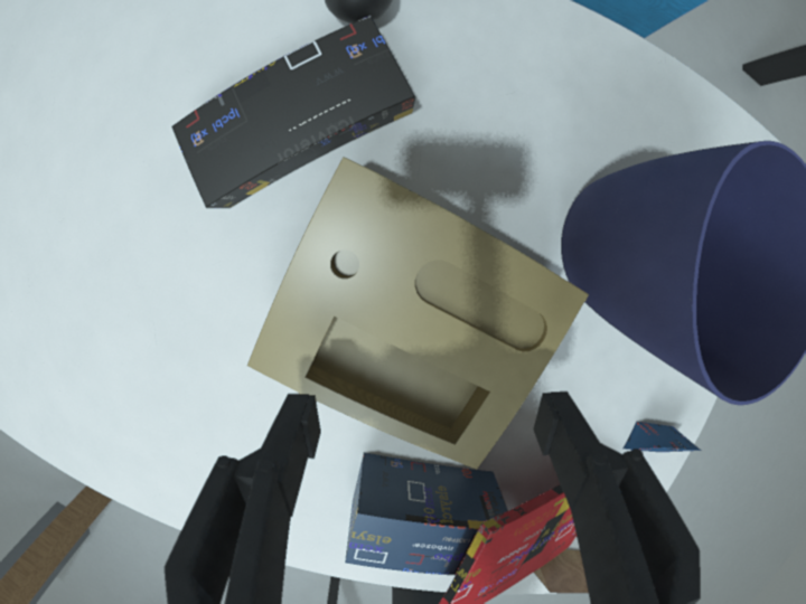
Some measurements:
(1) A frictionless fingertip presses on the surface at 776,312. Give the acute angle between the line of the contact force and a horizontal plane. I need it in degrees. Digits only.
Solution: 1
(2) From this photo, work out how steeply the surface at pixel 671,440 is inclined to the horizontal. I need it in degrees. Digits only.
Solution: 90
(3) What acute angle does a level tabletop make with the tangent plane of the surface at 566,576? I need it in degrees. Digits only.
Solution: 90
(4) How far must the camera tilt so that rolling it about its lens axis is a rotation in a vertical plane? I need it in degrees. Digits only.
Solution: 77
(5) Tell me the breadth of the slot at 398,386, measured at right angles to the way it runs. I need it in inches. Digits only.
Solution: 1.4
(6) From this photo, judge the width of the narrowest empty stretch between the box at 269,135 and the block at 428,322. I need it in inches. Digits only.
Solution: 0.7
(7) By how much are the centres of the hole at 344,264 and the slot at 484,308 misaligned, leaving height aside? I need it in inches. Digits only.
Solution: 2.7
